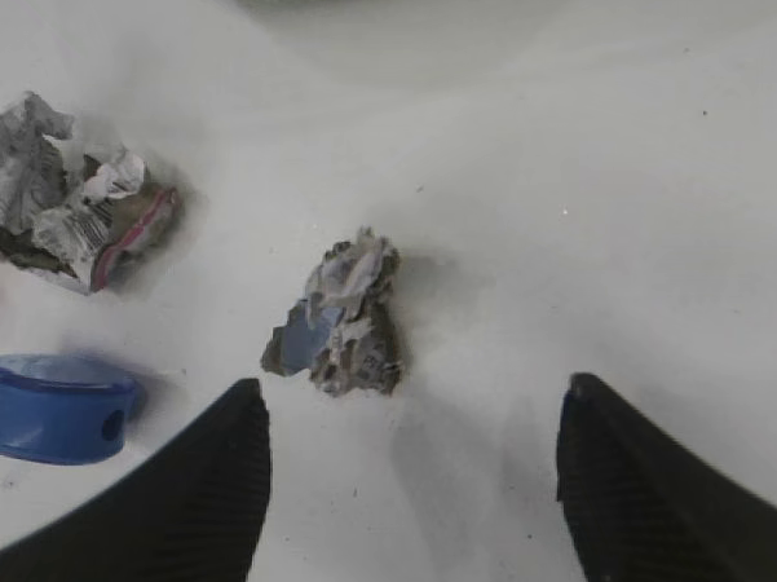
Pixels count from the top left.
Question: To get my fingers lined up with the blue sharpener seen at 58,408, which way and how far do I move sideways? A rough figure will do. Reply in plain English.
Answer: To be in line with the blue sharpener seen at 58,408, the fingertips should slide 8 centimetres to the left.

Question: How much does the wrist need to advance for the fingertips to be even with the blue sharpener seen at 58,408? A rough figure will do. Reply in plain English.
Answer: The forward offset of the blue sharpener seen at 58,408 from the gripper's fingertips along the gripper's pointing direction is 2 centimetres.

